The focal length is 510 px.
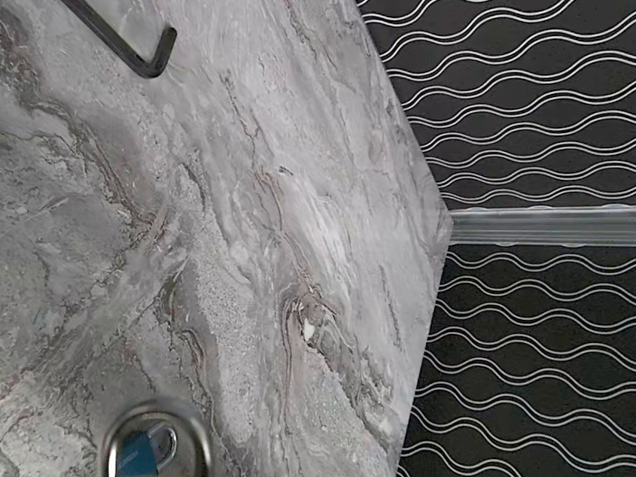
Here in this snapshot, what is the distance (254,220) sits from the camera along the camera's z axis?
0.428 metres

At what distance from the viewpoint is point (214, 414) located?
1.270 ft

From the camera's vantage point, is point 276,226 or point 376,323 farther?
point 376,323

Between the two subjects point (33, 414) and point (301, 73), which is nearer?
point (33, 414)

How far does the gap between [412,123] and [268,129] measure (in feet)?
1.195

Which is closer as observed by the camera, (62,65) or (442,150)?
(62,65)

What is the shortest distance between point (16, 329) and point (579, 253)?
0.776 m

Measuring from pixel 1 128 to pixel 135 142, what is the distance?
0.304 feet

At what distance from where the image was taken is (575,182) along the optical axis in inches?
31.42

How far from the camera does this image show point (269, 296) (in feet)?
1.473

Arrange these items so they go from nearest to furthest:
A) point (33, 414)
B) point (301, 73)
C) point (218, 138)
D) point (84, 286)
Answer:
point (33, 414) < point (84, 286) < point (218, 138) < point (301, 73)

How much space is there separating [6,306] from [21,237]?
36 mm

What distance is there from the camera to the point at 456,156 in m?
0.802

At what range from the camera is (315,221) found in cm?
51.3

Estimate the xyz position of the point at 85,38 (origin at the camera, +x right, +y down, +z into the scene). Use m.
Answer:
(-0.136, -0.112, 0.276)

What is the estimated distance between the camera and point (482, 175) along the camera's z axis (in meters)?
0.823

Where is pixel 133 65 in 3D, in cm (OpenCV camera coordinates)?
(-11.5, -10.3, 30.1)

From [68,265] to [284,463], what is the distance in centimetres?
29.5

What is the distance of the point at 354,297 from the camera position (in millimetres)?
591

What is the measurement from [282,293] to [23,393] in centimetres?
25.8

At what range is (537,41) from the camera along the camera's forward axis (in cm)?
63.6

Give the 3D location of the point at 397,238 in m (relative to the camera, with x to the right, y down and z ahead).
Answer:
(0.088, 0.000, 0.690)

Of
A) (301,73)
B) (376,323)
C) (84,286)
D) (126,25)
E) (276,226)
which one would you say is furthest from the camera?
(376,323)
